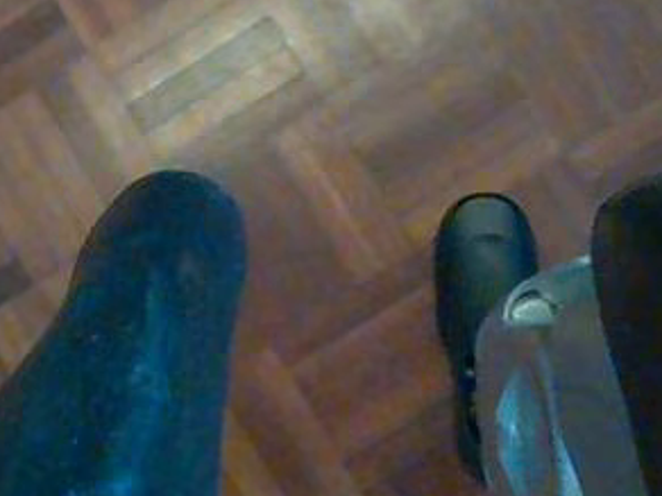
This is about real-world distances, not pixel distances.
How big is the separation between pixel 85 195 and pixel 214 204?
59.6cm

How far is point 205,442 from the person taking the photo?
0.243 ft

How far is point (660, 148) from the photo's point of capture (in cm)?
63.5

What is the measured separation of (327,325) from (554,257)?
167mm

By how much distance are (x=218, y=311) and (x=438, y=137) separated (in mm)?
573

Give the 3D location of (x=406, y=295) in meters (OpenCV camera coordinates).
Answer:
(0.053, 0.033, 0.651)

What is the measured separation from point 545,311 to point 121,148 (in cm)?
39.9

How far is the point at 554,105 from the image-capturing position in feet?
2.091

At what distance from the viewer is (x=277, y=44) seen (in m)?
0.648

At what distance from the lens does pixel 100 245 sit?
82 mm

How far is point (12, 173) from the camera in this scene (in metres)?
0.670

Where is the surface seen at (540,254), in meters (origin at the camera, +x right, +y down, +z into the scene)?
(0.147, 0.004, 0.645)

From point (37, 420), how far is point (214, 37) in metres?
0.615

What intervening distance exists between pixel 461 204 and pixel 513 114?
0.074m

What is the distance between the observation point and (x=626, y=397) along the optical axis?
4.07 inches

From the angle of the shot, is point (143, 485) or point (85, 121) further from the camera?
point (85, 121)

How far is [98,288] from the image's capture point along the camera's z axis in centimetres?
7.5

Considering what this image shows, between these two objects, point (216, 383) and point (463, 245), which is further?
point (463, 245)

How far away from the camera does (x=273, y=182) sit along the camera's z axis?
0.653 metres

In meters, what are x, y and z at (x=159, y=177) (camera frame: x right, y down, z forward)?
(-0.018, -0.007, 0.097)
